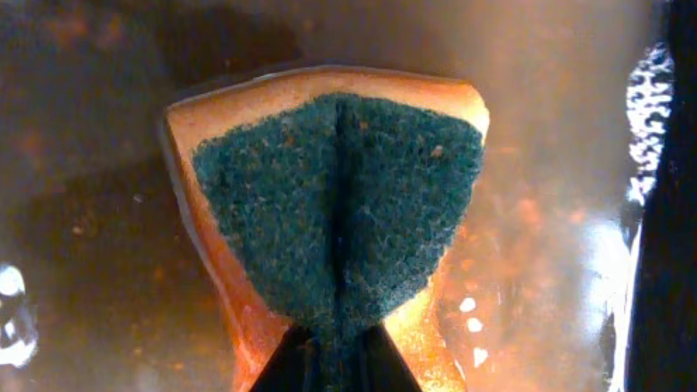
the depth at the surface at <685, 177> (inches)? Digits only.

4.0

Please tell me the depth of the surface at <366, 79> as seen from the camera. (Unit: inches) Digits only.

3.4

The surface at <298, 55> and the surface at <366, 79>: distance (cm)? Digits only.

1.4

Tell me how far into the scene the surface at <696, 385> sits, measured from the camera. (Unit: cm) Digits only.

11.0

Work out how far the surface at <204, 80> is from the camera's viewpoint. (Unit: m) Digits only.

0.083

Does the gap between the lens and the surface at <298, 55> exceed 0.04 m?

Yes.

